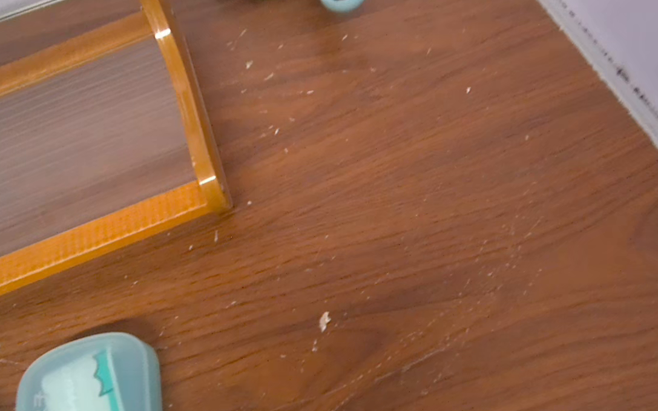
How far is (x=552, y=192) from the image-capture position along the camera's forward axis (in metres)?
0.266

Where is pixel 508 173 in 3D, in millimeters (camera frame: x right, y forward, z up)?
(112, 274, 17)

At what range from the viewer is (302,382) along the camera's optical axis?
0.212m

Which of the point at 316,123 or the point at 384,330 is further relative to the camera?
the point at 316,123

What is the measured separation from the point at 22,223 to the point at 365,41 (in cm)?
28.4

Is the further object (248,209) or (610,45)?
(610,45)

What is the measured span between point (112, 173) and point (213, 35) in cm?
15.6

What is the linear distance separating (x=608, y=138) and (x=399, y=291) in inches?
6.62

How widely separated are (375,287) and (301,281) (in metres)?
0.043

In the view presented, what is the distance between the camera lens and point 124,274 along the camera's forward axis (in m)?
0.251

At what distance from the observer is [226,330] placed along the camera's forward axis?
230mm

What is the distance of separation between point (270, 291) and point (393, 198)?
96 millimetres

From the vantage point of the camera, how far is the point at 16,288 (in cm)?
23.4

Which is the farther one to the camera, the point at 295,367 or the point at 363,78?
the point at 363,78

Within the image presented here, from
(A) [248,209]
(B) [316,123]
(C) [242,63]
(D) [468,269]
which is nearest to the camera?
(D) [468,269]

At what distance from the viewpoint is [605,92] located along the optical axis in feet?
0.998

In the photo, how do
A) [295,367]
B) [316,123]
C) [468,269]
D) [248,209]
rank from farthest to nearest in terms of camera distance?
[316,123]
[248,209]
[468,269]
[295,367]

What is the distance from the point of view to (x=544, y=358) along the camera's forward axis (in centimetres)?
21.3

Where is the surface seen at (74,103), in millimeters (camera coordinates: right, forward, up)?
(-197, 310, 73)

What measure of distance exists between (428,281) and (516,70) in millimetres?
170

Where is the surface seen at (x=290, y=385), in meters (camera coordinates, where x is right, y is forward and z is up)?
(-0.021, 0.212, -0.092)

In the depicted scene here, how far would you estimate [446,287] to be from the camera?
0.776 ft

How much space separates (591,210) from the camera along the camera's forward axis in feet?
0.846
